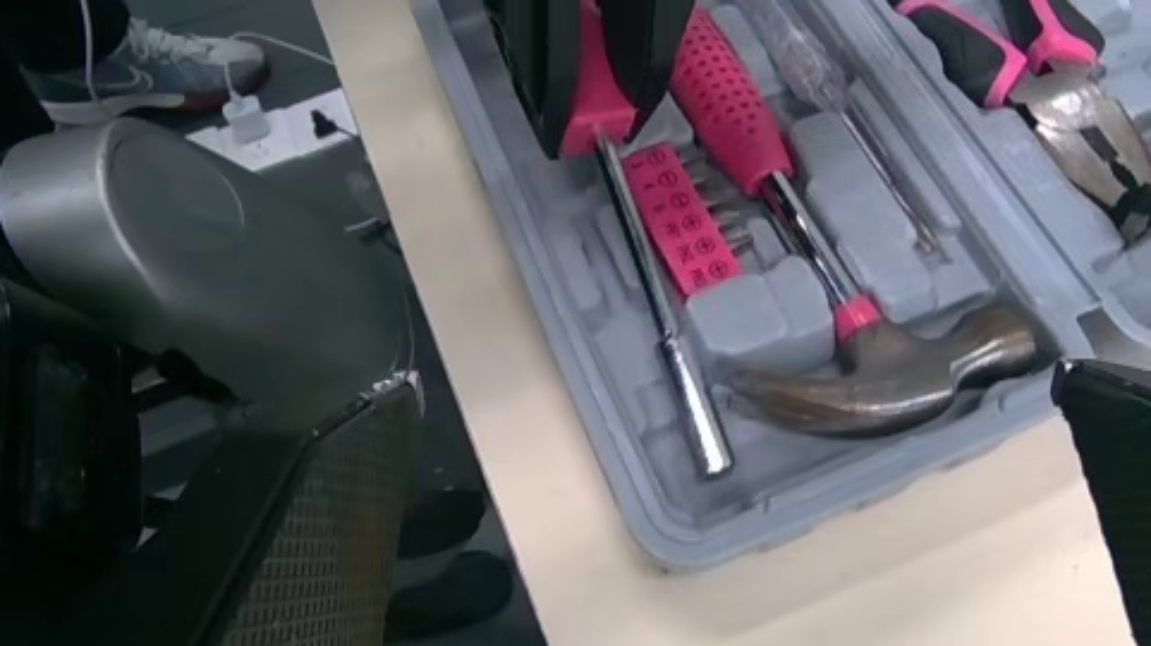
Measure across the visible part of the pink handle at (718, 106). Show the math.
Physical size ≈ 2.1 cm
Opposite edges: (693, 122), (754, 84)
Apparent size = sqrt((754 - 693)^2 + (122 - 84)^2) = 72 px
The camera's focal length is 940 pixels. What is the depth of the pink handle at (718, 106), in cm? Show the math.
Depth = focal length * physical size / apparent size = 940 * 2.1 / 72 = 27.4 cm
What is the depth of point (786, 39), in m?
0.279
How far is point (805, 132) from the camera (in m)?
0.262
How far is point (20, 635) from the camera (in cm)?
24.5
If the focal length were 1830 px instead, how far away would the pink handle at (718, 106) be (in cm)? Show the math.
Depth = focal length * physical size / apparent size = 1830 * 2.1 / 72 = 53.4 cm
